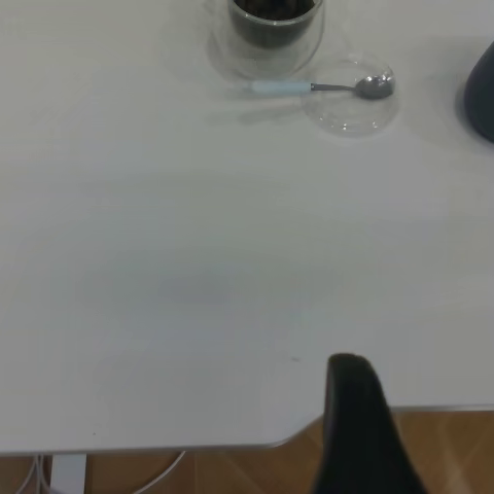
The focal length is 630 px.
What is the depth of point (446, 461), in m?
1.24
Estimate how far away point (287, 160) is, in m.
0.55
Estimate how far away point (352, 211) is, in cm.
53.6
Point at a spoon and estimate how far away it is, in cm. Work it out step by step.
Location: (376, 86)
Endpoints: (250, 87), (394, 87)
Size in the image = 394 - 250 = 144 px
Real size ~ 13.4 cm
Depth = focal length * real size / size in the image = 630 * 13.4 / 144 = 58.6 cm
